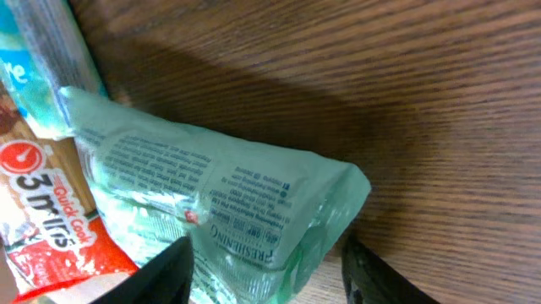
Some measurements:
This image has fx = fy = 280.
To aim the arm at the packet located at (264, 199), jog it 0.001 metres to the left and 0.028 metres up.
